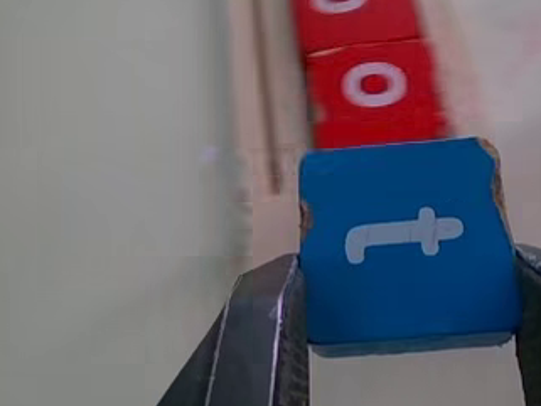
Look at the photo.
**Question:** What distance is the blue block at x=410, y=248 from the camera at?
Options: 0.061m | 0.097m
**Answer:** 0.097m

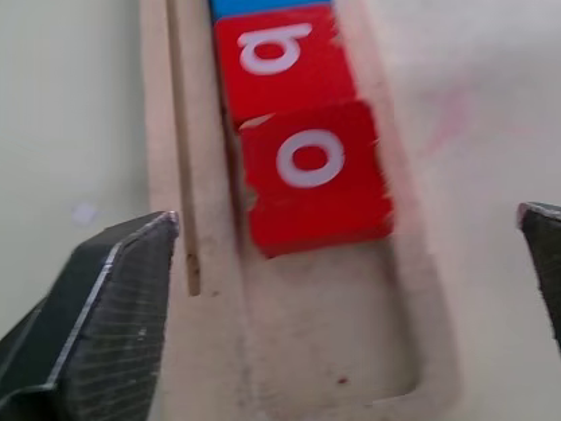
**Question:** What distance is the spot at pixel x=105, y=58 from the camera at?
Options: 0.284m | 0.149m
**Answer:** 0.149m

